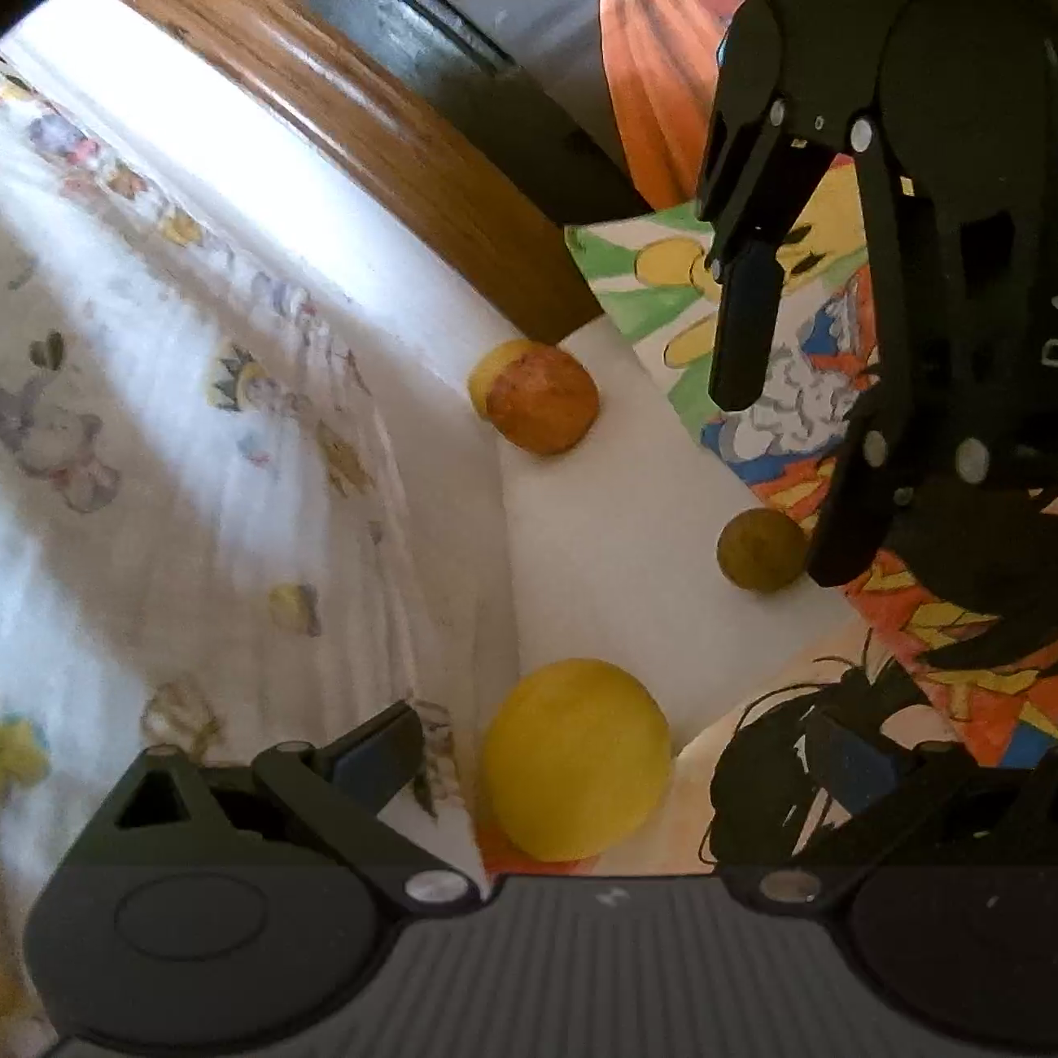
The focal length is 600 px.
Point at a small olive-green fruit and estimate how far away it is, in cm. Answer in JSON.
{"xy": [762, 548], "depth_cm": 18.5}
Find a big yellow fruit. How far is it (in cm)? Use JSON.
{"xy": [577, 762], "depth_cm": 15.5}
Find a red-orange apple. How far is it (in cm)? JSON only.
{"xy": [546, 400], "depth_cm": 32.9}
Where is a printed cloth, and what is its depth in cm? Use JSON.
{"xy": [162, 408], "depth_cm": 14.1}
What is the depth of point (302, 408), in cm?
19.0
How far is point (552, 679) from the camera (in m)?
0.170
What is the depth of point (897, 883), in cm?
5.4
